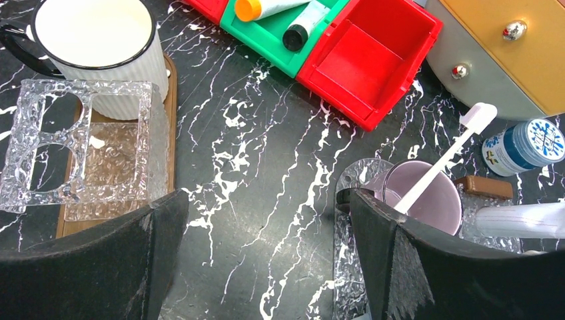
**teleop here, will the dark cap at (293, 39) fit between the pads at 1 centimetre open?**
no

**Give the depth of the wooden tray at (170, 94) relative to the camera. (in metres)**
It's roughly 0.329 metres from the lens.

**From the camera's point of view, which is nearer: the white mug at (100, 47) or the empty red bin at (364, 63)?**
The white mug, it seems.

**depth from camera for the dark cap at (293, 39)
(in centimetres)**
34.7 centimetres.

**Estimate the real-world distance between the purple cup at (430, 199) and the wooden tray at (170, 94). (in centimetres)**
Roughly 31.0 centimetres in a straight line.

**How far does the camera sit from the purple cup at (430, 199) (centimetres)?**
Estimated at 30.9 centimetres.

